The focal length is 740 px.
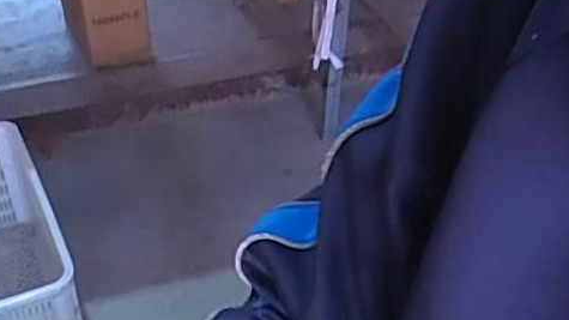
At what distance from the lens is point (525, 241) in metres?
0.211

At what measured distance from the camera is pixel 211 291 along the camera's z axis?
171.5cm

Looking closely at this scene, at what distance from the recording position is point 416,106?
9.98 inches

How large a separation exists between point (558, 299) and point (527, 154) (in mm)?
40

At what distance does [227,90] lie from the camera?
2221 mm

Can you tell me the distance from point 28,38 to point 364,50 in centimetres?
119.5

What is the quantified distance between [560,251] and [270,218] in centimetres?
17.7

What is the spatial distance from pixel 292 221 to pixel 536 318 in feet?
0.560

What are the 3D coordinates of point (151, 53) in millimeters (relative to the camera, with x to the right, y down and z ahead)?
(-457, -362, 2519)

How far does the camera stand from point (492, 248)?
21.5cm

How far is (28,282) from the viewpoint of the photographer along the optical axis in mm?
1681

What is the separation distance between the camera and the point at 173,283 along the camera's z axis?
171.5 centimetres

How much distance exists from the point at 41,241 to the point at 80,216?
11.3cm

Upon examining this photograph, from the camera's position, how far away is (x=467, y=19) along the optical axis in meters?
0.249

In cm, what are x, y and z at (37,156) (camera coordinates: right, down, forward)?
(-65.4, -1.0, 190.8)

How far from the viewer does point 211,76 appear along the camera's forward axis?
2.291 meters

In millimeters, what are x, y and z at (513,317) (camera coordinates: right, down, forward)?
(62, 44, 211)
